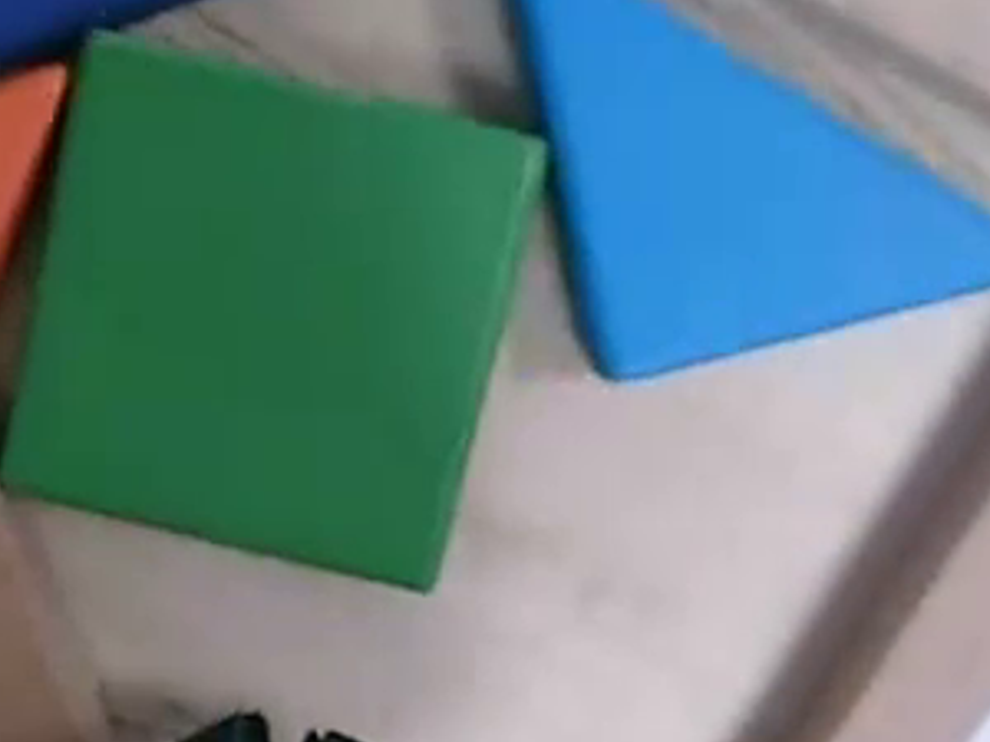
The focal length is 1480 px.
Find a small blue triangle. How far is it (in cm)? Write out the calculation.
Location: (737, 216)
Opposite edges: (604, 373), (786, 87)
Size in the image = √((786 - 604)² + (373 - 87)²) = 339 px
True size ≈ 2.5 cm
Depth = focal length · true size / size in the image = 1480 · 2.5 / 339 = 10.9 cm
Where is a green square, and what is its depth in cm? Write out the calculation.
Location: (275, 281)
Opposite edges: (44, 260), (491, 365)
Size in the image = √((491 - 44)² + (365 - 260)²) = 459 px
True size ≈ 3.5 cm
Depth = focal length · true size / size in the image = 1480 · 3.5 / 459 = 11.3 cm
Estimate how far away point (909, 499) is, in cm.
12.1
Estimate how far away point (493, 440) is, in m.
0.121
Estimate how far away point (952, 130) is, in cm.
11.0
